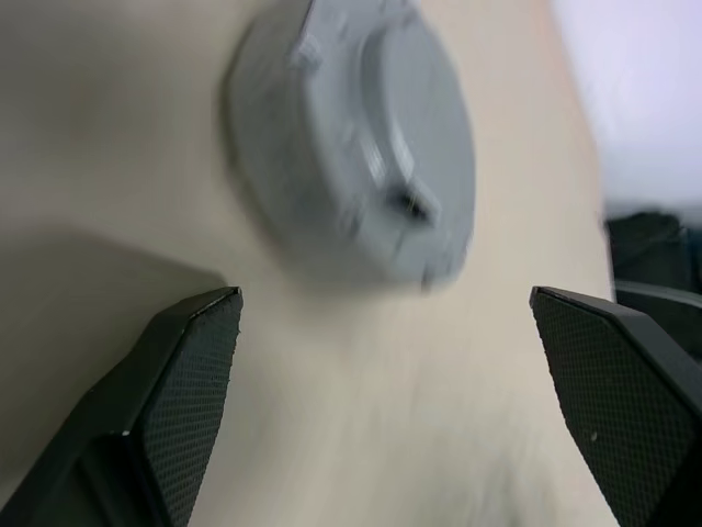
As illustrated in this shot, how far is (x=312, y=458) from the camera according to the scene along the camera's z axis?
11.0 centimetres

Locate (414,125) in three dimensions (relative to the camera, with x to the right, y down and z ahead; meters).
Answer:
(0.014, -0.030, 0.095)

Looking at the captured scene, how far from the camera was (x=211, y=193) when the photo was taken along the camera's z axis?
93mm

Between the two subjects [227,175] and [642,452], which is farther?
[227,175]

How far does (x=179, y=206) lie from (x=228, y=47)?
3.9 centimetres

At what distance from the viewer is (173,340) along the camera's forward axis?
68mm

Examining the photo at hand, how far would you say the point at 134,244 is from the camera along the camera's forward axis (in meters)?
0.080

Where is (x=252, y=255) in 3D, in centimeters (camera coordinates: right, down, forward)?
(-2.2, -0.2, 9.9)

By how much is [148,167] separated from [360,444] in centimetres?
9.5

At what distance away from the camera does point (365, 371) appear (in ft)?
0.439

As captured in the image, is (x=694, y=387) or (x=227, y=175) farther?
(x=227, y=175)

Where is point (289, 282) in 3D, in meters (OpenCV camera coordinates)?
(-0.015, 0.005, 0.106)

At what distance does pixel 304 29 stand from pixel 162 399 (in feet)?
0.247

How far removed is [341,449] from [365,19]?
0.110m

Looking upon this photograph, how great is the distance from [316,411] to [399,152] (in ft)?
0.227

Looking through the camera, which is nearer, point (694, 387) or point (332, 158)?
point (694, 387)

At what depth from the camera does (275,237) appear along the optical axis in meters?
0.103

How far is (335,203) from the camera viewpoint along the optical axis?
0.089 m

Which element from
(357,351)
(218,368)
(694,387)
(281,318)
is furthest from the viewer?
(357,351)

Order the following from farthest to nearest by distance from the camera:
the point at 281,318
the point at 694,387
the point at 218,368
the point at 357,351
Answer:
the point at 357,351 → the point at 281,318 → the point at 218,368 → the point at 694,387

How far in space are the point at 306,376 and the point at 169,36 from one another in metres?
0.084

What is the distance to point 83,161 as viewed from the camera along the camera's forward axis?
2.92 inches

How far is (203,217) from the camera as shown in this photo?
9.1 cm
